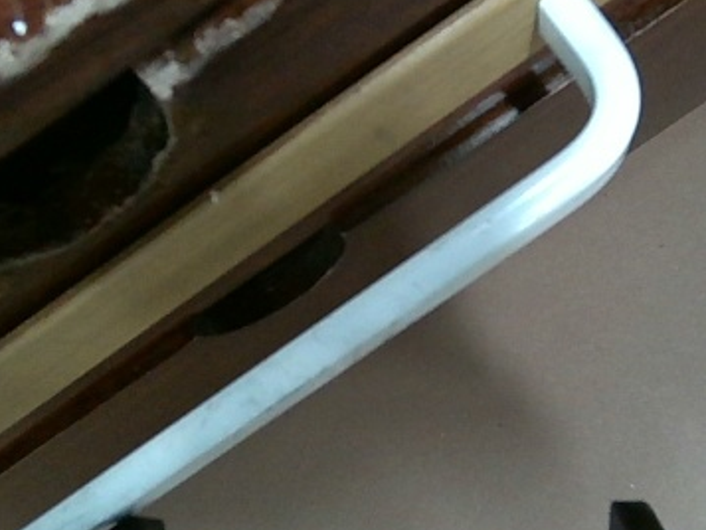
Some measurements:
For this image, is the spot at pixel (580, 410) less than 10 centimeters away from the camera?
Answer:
Nope
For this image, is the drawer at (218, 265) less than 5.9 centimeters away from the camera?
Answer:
Nope
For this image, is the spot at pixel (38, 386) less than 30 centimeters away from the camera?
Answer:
Yep
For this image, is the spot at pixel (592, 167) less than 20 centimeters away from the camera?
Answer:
Yep
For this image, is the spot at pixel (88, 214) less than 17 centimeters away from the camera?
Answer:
Yep
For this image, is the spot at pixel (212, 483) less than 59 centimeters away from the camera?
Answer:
Yep
